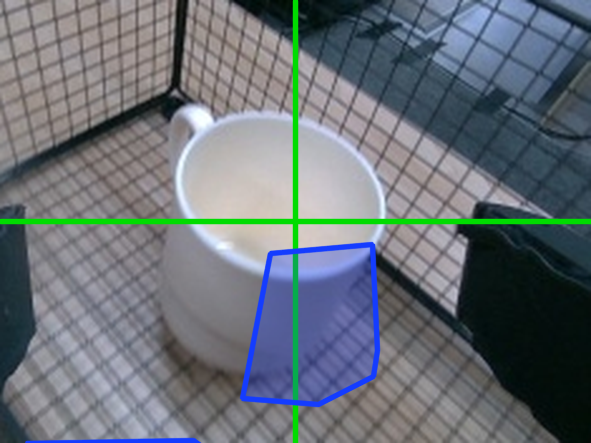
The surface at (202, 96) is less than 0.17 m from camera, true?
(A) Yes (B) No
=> B
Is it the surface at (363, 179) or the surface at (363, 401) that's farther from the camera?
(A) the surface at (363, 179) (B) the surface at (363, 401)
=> B
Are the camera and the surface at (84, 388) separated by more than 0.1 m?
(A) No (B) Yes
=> B
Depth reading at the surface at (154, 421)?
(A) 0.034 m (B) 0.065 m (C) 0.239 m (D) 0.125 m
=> C
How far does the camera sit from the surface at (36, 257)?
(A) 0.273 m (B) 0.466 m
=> A
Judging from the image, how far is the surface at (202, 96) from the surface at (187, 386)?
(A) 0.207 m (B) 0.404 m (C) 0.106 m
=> A
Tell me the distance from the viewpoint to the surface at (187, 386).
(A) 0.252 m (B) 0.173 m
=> A
